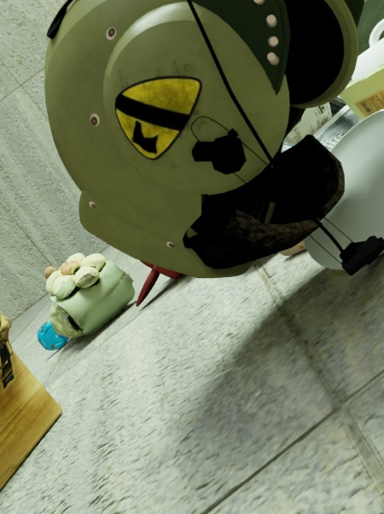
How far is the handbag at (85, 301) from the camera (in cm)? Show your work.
Endpoints: (49, 318), (132, 279)
Real span ≈ 13.8 cm
Span in pixels = √((132 − 49)² + (318 − 279)²) = 92 px
Focal length ≈ 780 px
Distance from the camera = focal length × real span / span in pixels = 780 × 13.8 / 92 = 117.0 cm
